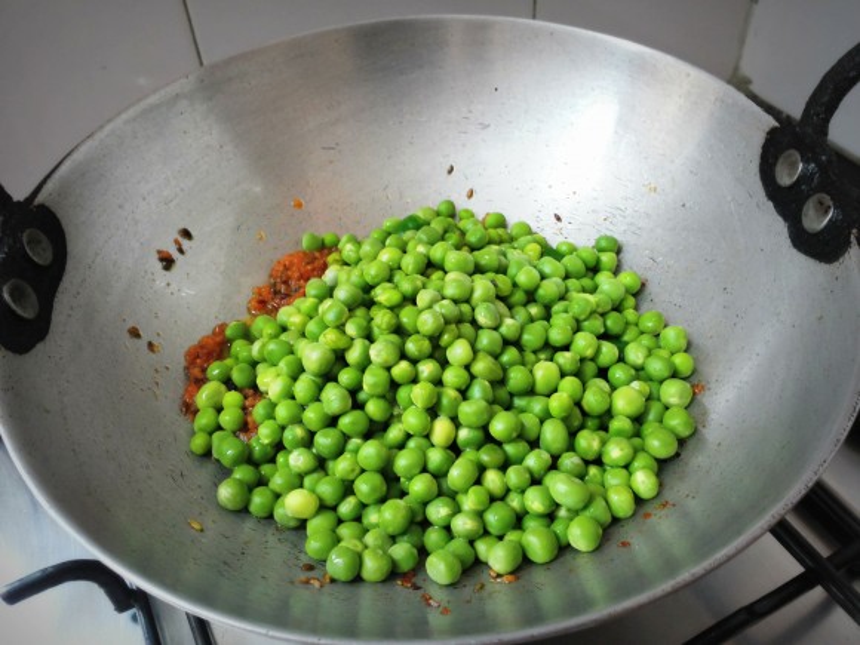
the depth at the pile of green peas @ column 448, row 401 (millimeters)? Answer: around 292 millimeters
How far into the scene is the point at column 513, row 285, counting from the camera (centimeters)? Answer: around 32.8 centimeters
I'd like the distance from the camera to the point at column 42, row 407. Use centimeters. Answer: around 25.2 centimeters
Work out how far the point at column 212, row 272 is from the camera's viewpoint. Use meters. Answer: around 0.320 meters
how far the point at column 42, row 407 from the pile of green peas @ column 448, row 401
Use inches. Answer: around 4.5 inches
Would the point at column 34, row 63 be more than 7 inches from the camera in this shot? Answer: yes
